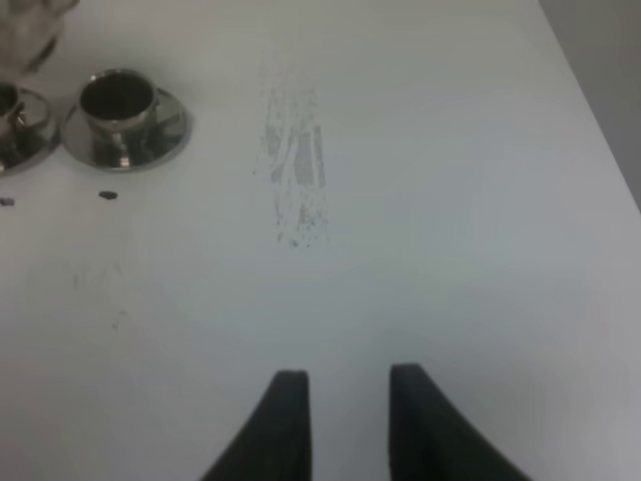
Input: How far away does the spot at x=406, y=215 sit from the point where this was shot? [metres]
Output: 0.451 m
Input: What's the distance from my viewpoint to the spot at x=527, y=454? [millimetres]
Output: 351 mm
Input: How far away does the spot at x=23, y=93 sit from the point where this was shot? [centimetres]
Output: 47.4 cm
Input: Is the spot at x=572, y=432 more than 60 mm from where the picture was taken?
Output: yes
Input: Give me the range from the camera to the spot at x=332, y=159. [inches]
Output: 18.9 in
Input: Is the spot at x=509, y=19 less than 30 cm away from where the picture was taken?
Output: no
